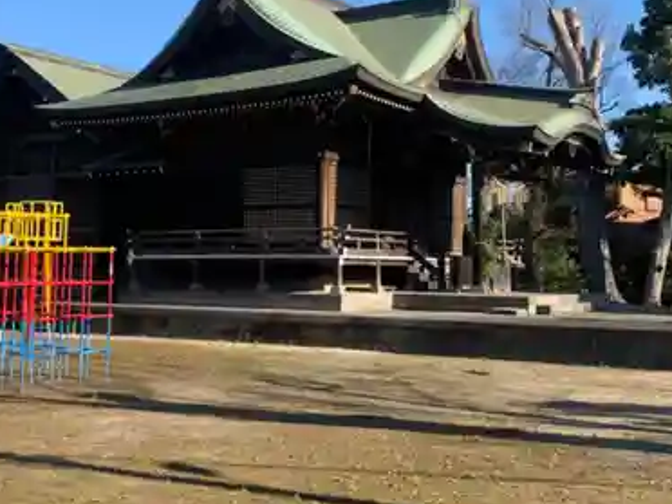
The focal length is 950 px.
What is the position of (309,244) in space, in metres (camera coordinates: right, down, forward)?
(-0.54, -0.16, 19.58)

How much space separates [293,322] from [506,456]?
9982 mm

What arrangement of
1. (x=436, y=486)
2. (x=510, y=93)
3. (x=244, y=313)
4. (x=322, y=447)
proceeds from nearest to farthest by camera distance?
1. (x=436, y=486)
2. (x=322, y=447)
3. (x=244, y=313)
4. (x=510, y=93)

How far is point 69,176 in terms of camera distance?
24.7 metres

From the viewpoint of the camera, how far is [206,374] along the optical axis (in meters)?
12.5

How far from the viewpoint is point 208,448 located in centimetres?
748

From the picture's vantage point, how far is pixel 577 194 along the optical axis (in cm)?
3198

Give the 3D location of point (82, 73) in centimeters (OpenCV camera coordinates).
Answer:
(-761, -536, 2784)

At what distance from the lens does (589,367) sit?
13.9 metres

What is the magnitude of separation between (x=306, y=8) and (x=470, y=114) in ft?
23.0

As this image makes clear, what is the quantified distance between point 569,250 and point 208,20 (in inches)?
674

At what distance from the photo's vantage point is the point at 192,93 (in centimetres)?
2061

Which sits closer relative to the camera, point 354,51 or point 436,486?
point 436,486

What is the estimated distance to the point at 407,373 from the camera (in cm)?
1299

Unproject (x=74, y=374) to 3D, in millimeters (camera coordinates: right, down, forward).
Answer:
(-3382, 1585, 12283)

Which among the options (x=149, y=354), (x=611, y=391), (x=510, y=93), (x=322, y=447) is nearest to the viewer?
(x=322, y=447)

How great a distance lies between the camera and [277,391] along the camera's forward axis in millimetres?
11020

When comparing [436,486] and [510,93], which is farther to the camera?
[510,93]

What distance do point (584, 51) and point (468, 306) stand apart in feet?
70.8

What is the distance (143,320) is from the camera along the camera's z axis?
1936 centimetres

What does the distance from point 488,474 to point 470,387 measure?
492 centimetres

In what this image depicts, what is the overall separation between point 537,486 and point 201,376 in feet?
21.8
